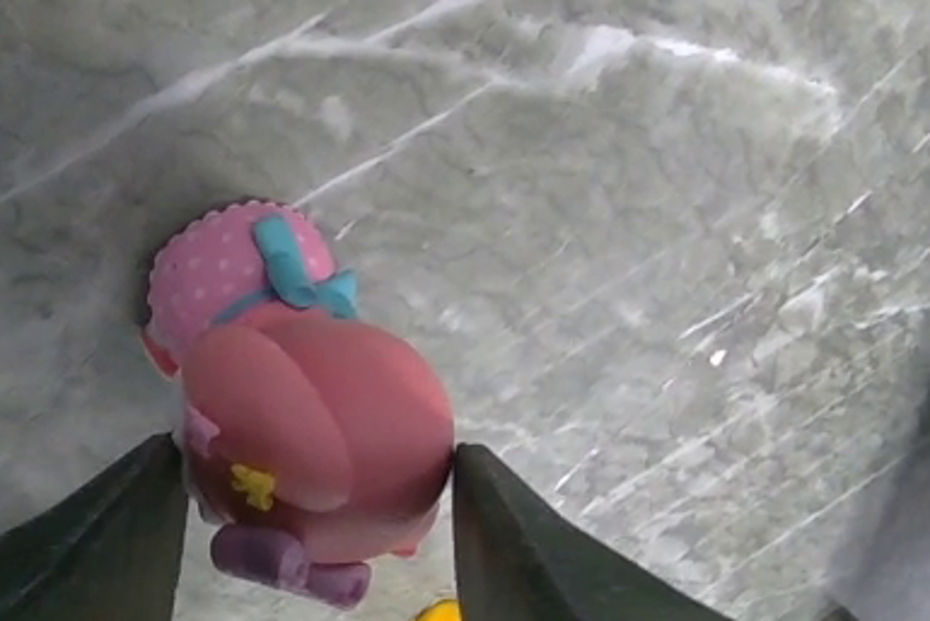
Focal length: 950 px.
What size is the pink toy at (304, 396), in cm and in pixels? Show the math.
Actual size: about 6.6 cm
Endpoints: (243, 203), (366, 590)
Size in pixels = sqrt((366 - 243)^2 + (590 - 203)^2) = 406 px
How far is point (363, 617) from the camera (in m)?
0.259
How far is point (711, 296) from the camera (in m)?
0.250
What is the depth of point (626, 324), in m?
0.240
